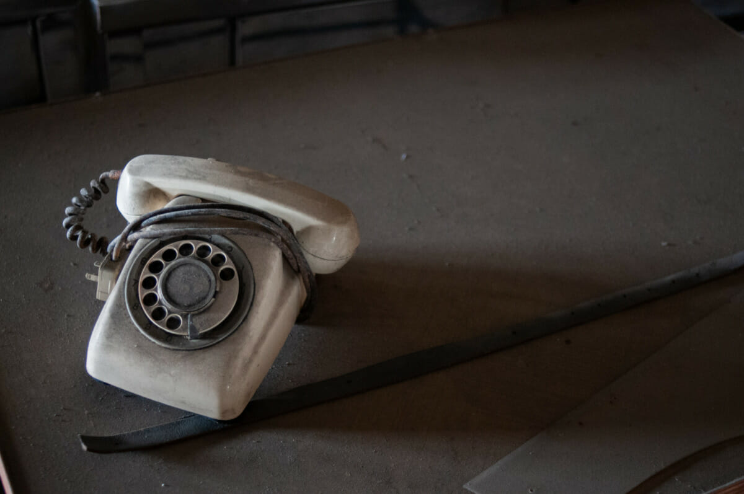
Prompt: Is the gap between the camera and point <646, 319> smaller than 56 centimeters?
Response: Nope

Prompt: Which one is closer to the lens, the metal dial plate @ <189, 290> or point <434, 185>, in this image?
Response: Closer: the metal dial plate @ <189, 290>

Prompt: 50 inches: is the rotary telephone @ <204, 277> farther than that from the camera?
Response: Nope

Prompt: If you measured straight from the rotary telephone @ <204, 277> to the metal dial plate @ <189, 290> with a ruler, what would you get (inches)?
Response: Straight line: 0.6 inches.

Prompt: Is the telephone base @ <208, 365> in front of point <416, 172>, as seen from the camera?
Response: Yep

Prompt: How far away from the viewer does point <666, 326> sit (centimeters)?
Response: Point <666, 326> sits about 106.2 centimeters away.

